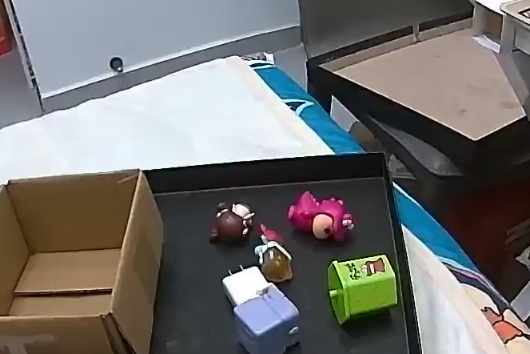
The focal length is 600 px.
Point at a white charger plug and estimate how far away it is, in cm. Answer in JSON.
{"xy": [243, 284], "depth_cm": 54.8}
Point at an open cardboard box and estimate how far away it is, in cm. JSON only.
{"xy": [61, 295], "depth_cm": 59.8}
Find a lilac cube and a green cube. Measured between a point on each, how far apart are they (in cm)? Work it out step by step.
Lilac cube: pixel (267, 327), depth ≈ 47.7 cm
Green cube: pixel (363, 288), depth ≈ 48.5 cm
Offset in the image plane ≈ 8.8 cm
Depth offset = 48.5 − 47.7 = 0.8 cm
Total distance = √(offset in the image plane² + depth offset²) = √(8.8² + 0.8²) = 8.8 cm
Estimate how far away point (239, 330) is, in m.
0.501
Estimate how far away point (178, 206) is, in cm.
69.4
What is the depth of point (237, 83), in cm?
88.7
